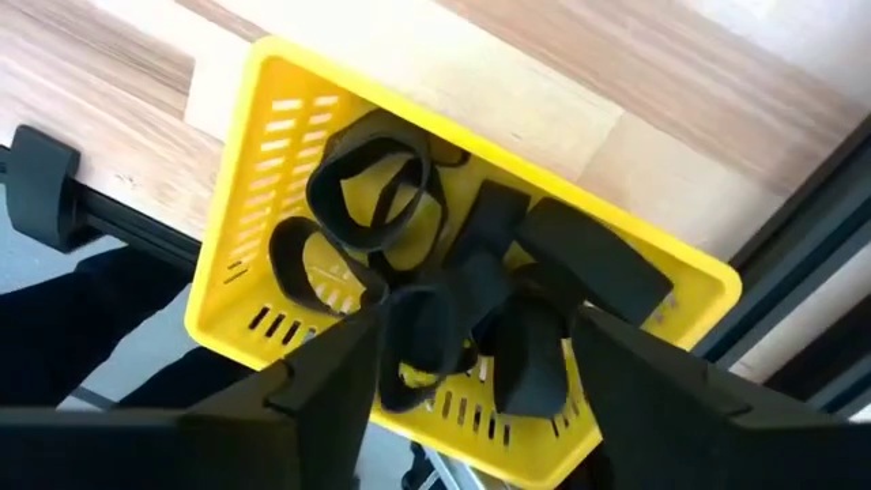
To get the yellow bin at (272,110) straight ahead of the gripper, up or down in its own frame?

Up.

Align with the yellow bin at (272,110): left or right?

Left.

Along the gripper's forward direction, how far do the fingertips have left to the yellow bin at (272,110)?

0.044 m.

